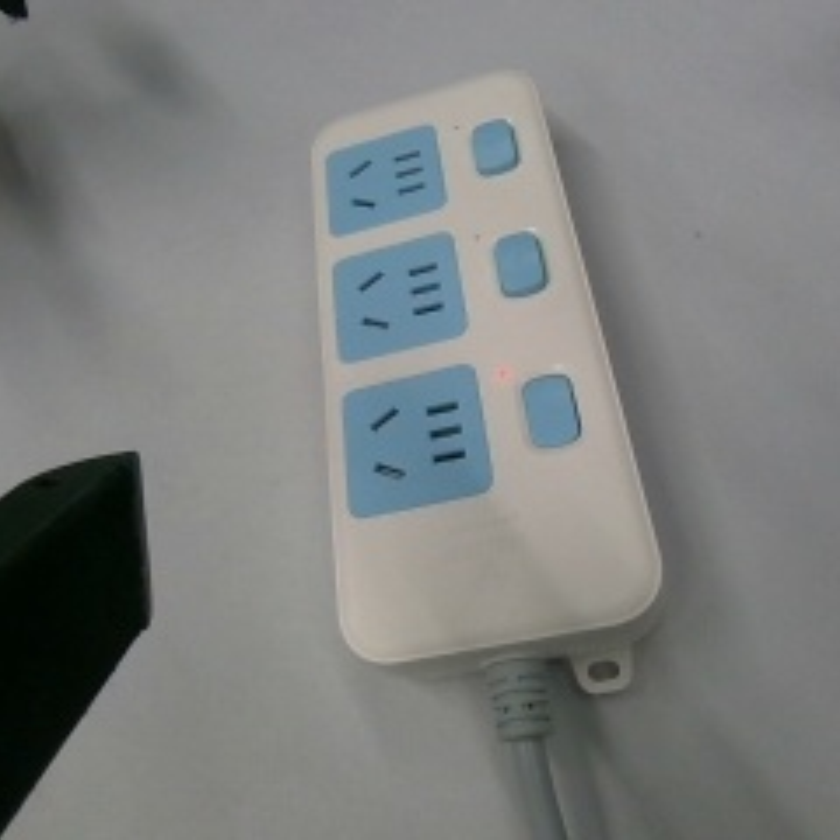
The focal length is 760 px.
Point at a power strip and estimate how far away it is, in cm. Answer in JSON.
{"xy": [498, 554], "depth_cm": 16.3}
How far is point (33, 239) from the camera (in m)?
0.297
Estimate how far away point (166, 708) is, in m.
0.198
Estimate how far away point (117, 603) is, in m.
0.085
